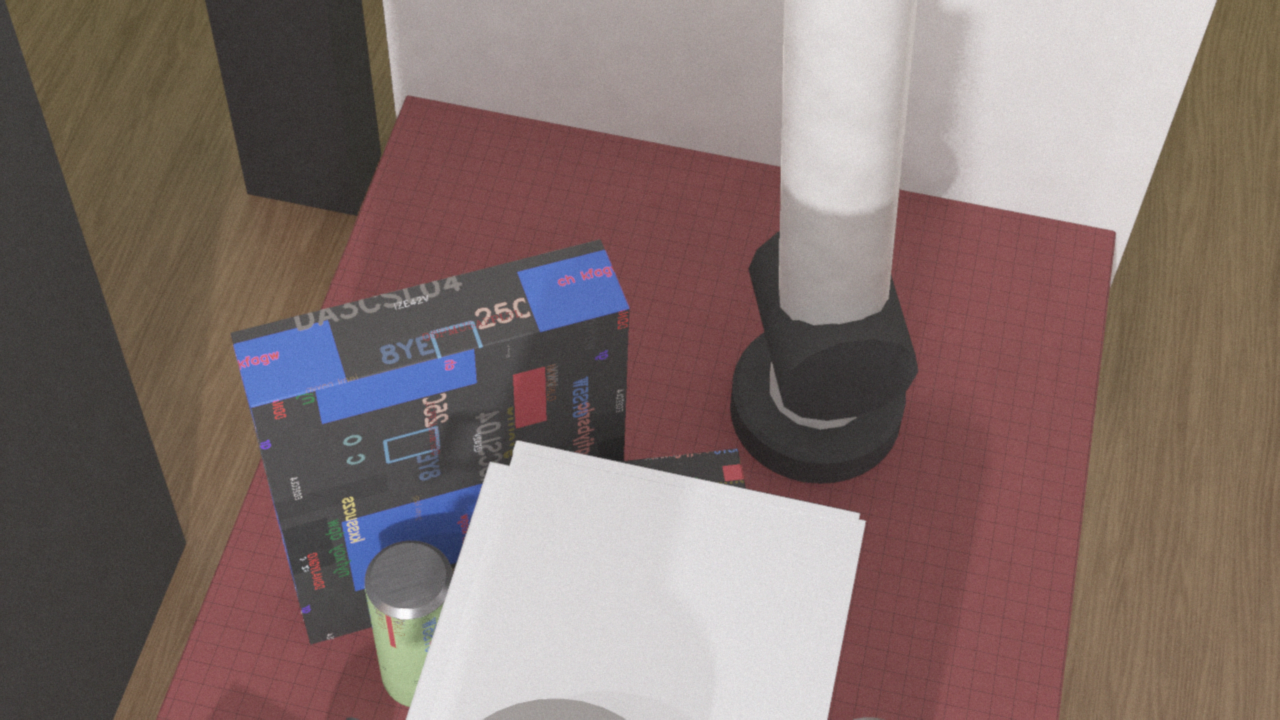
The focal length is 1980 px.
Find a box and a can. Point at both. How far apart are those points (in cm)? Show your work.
Box: pixel (426, 410), depth: about 112.3 cm
Can: pixel (405, 610), depth: about 116.8 cm
Offset across the image: about 12.1 cm
Depth offset = 116.8 - 112.3 = 4.5 cm
Total distance = sqrt(offset across the image^2 + depth offset^2) = sqrt(12.1^2 + 4.5^2) = 12.9 cm
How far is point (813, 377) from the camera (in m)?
1.280
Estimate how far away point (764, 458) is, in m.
1.375
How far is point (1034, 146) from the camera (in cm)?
146.1
